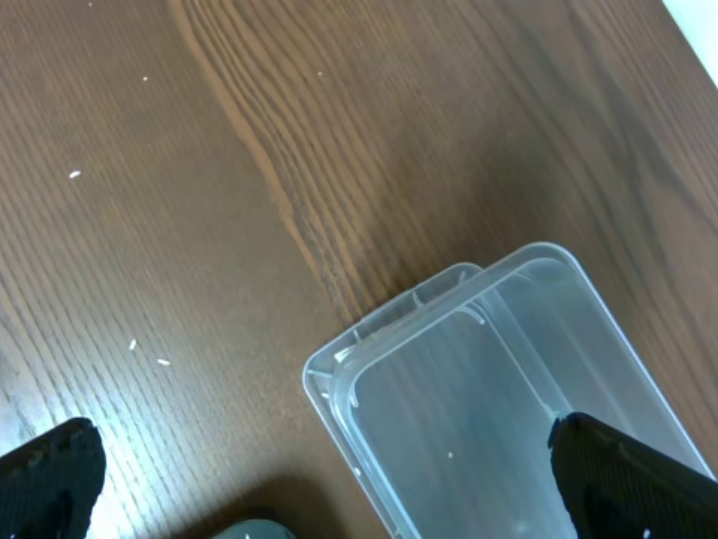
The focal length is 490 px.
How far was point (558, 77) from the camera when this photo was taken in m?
0.384

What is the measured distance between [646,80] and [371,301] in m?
0.290

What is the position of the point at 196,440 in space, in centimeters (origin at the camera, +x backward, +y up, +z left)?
(-28.8, -10.4, 9.9)

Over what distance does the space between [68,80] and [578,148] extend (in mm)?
364

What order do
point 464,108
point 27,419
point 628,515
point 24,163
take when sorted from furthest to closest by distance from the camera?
point 464,108
point 24,163
point 27,419
point 628,515

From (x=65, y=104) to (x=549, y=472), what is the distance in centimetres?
39.9

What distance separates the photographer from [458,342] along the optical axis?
328 millimetres

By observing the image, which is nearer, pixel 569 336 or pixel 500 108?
pixel 569 336

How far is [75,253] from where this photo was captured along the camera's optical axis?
28.9cm

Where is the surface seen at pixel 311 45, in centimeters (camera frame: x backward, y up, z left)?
(-34.4, 15.9, 3.4)

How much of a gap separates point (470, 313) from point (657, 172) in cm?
19.6

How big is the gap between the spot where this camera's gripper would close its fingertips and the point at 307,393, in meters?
0.217

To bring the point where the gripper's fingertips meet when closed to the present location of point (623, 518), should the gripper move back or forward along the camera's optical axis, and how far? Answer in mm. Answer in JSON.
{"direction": "back", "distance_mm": 18}

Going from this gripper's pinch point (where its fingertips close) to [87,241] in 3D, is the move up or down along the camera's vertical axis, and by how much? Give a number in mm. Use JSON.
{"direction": "up", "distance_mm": 51}

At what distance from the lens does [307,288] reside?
0.317m

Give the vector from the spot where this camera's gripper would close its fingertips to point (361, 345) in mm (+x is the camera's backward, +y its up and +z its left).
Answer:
(-221, -15, -9)

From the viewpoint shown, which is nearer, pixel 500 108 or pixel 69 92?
pixel 69 92

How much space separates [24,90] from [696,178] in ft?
1.613

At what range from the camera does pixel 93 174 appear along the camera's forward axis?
29.9 cm

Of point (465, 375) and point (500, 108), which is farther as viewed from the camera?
point (500, 108)

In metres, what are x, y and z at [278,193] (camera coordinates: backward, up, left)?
(-0.322, 0.050, 0.054)

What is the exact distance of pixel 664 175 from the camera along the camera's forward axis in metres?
0.391

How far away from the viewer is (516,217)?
357 mm

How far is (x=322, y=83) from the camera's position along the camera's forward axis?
13.43 inches

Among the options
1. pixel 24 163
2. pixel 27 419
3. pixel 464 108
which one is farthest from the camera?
pixel 464 108

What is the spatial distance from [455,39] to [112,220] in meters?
0.278

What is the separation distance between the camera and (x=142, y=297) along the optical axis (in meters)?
0.294
